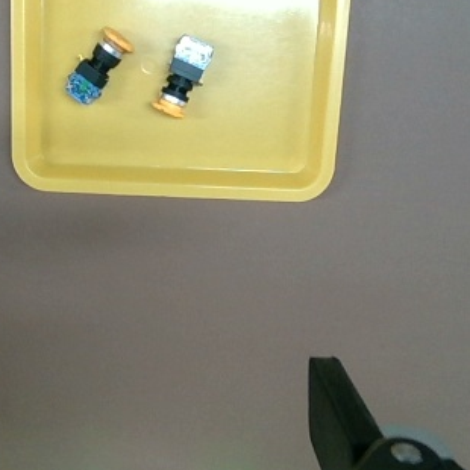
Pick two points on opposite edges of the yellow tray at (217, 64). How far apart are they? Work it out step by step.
Actual size ≈ 33.2 cm
Edge pixels: (13, 56), (343, 70)
Size in the image = √((343 - 13)² + (70 - 56)²) = 330 px
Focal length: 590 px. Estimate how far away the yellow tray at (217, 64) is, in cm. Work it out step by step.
Distance = focal length · actual size / size in the image = 590 · 33.2 / 330 = 59.4 cm
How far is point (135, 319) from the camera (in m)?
0.667
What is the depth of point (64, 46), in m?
0.610
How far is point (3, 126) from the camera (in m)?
0.626
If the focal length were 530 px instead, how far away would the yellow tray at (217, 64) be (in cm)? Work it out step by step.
Distance = focal length · actual size / size in the image = 530 · 33.2 / 330 = 53.3 cm
